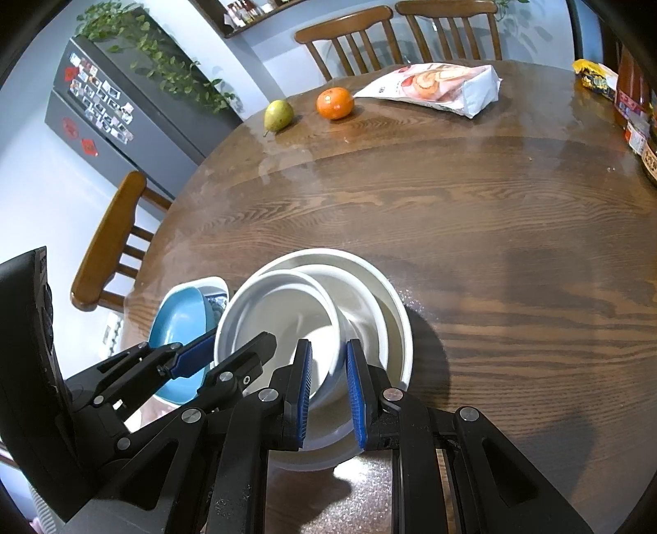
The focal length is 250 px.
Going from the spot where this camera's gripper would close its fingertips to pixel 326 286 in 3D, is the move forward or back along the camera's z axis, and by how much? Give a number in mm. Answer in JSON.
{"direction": "forward", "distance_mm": 31}

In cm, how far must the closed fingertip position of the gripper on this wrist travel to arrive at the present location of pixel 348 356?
1.7

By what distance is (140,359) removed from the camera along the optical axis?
4.91 inches

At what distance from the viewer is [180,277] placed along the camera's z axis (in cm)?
34.9

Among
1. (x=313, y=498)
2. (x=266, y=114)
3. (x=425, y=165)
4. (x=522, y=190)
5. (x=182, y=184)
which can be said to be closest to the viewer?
(x=313, y=498)

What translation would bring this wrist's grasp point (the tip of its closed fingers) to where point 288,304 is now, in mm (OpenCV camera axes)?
(-26, -21, 36)

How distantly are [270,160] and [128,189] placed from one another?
1.626ft

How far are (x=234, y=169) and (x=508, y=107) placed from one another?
48.6cm

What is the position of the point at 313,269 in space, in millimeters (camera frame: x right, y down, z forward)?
(-8, -7, 162)

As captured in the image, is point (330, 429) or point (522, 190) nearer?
point (330, 429)

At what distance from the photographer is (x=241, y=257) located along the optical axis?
0.300 meters

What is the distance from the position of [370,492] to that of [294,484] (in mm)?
63

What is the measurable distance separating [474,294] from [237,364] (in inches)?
6.60

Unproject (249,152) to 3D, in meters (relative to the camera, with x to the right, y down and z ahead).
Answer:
(-0.154, -0.258, 0.444)

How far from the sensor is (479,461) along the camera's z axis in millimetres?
46

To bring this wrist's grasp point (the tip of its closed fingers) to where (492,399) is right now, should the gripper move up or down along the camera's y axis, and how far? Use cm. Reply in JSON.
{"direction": "down", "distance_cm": 4.3}

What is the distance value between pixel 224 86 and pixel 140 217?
3.711ft

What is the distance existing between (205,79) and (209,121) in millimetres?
274

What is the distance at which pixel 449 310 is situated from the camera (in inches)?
6.75

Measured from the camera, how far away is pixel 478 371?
14.3 centimetres

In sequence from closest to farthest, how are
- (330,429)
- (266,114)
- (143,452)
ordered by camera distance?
1. (143,452)
2. (330,429)
3. (266,114)

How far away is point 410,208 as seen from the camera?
0.736 ft

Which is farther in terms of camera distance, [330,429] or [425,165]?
[425,165]

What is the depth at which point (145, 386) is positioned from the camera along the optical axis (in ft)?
0.356

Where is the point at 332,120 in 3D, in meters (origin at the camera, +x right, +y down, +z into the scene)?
(0.011, -0.269, 0.365)

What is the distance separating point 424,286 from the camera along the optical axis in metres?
0.188

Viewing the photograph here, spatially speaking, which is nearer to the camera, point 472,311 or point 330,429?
point 330,429
